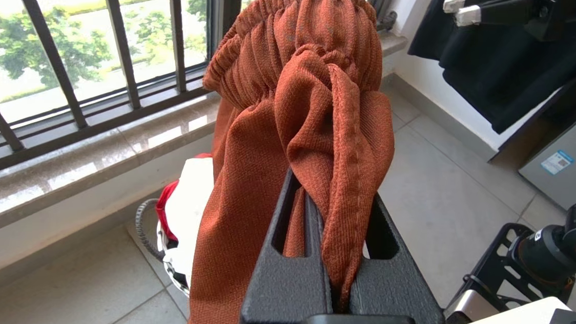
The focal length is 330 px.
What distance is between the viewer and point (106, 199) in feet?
2.870

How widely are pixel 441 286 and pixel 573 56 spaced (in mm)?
720

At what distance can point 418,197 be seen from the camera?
124.6 centimetres

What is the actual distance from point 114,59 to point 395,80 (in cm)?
126.5

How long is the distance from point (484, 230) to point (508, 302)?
72.5cm

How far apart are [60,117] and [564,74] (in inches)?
43.43

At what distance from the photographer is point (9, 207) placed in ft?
2.312

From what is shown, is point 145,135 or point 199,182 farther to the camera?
point 145,135

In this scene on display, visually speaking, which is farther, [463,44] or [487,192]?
[487,192]

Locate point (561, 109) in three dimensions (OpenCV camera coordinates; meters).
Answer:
(1.295, -0.251, 1.537)

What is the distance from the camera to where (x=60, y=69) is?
0.687m

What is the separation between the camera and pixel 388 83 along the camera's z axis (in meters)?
1.675

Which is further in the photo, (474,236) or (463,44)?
(474,236)

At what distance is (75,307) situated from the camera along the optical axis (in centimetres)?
83.4

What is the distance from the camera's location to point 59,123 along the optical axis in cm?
78.5

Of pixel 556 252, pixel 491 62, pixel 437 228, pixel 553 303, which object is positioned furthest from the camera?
pixel 437 228

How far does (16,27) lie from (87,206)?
421 mm

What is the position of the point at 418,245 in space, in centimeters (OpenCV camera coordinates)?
(44.5, 28.6, 111.2)

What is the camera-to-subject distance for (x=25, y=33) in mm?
645

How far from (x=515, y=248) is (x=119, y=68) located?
94.4 centimetres

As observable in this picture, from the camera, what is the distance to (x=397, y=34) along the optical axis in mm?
1405

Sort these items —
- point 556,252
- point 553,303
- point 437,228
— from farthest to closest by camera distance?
1. point 437,228
2. point 556,252
3. point 553,303

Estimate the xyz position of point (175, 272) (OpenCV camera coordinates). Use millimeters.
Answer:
(-205, 201, 600)
